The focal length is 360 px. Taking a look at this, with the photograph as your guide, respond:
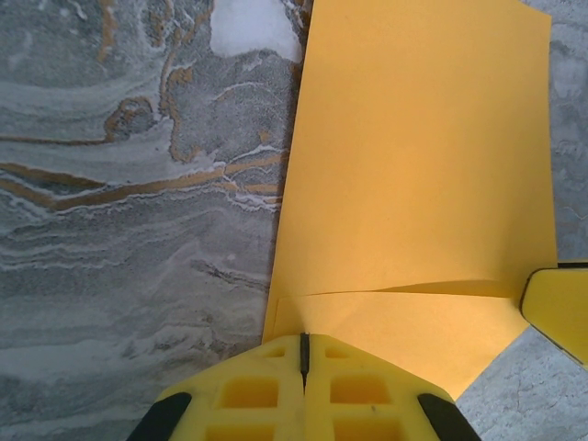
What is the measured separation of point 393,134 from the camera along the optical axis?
9.8 centimetres

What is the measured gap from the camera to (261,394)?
0.07 meters

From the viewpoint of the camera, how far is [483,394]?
0.14m

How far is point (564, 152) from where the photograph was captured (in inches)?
5.76

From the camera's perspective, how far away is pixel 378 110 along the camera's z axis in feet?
0.31

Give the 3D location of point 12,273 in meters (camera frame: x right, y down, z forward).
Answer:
(-0.050, 0.009, 0.063)

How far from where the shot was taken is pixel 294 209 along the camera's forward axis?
0.09 metres

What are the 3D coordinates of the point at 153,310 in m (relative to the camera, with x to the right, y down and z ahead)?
(-0.030, 0.019, 0.075)

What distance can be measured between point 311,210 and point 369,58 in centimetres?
4.2

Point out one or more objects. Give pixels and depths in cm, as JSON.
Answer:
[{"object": "sheet", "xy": [413, 165], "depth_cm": 10.3}]

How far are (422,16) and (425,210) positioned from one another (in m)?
0.05

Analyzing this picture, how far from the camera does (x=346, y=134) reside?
9.1cm

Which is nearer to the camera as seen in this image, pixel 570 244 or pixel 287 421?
pixel 287 421

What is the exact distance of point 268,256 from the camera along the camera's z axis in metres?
0.09

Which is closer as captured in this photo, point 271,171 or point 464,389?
point 271,171

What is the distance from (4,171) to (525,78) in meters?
0.15
